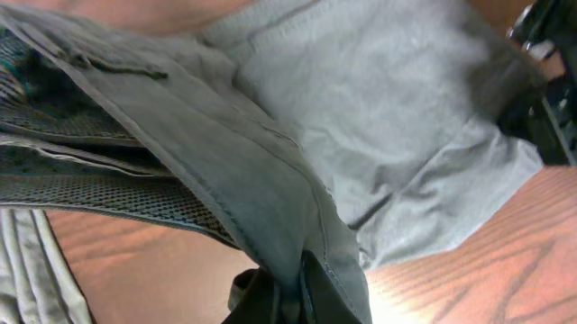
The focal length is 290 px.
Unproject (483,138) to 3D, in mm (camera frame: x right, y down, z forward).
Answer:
(212, -27, 319)

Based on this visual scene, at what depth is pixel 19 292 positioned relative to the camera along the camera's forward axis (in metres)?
0.25

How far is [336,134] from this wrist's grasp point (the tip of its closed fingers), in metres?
0.22

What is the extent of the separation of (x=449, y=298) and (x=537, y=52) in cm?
24.4

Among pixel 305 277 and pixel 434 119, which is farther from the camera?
pixel 434 119

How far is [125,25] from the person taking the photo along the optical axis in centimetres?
30.3

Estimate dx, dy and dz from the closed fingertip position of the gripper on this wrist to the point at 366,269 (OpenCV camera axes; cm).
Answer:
(7.7, 7.4, 19.7)

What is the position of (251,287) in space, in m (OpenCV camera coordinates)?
(-0.009, 0.029, 0.067)

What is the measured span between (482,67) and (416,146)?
12.2cm

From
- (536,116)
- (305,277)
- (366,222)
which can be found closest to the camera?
(305,277)

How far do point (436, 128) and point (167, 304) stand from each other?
1.081 feet

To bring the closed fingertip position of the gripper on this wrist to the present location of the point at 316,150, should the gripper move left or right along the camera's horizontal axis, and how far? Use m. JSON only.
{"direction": "right", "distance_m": 0.027}

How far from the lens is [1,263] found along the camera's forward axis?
25.0 centimetres

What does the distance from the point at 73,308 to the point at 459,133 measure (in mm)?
423

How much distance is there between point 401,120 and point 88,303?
36.2 cm

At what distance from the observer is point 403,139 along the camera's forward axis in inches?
12.30

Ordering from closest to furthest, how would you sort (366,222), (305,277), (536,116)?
(305,277) < (536,116) < (366,222)

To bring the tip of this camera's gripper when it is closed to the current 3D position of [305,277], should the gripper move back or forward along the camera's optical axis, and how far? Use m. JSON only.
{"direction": "back", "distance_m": 0.023}

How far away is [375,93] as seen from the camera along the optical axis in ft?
1.04

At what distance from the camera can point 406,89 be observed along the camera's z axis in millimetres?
319

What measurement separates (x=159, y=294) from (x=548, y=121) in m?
0.36

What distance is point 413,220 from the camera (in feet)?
1.00

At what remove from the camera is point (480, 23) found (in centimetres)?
33.2

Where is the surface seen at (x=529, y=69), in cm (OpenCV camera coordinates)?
(27.2, -10.6, 33.0)

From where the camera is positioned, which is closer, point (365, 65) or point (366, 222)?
point (366, 222)

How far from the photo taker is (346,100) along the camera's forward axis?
0.31 m

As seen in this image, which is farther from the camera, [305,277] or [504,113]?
[504,113]
